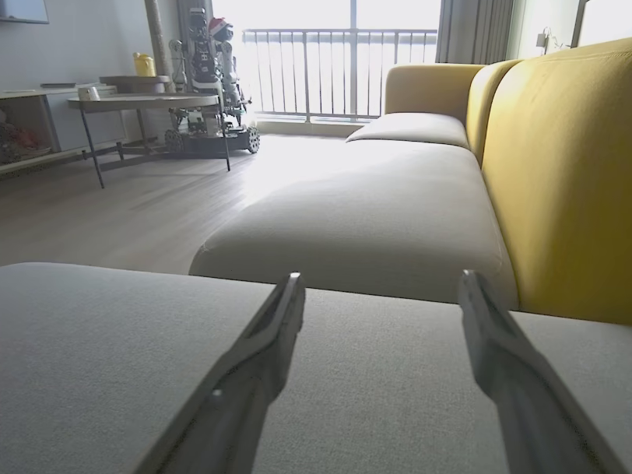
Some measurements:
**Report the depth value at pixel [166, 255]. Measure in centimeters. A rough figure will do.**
150 cm.

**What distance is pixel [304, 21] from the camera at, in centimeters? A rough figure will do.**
383 cm.

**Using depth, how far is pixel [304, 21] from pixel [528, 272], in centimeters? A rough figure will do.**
393 cm.

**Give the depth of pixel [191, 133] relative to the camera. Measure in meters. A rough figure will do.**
3.16 m.

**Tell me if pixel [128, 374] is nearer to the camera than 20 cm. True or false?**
False.

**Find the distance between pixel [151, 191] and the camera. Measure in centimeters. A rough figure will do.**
228 cm.

